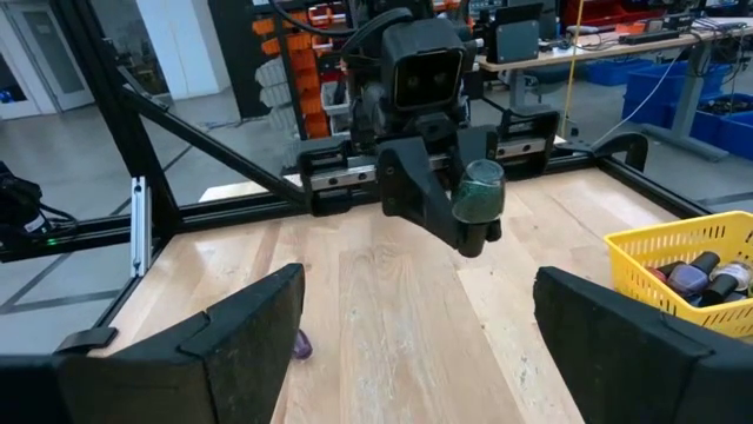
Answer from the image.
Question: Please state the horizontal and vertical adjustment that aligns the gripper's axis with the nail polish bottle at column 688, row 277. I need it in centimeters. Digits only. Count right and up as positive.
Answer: 27.2, -11.9

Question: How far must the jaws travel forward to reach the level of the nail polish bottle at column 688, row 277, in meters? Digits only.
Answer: 0.204

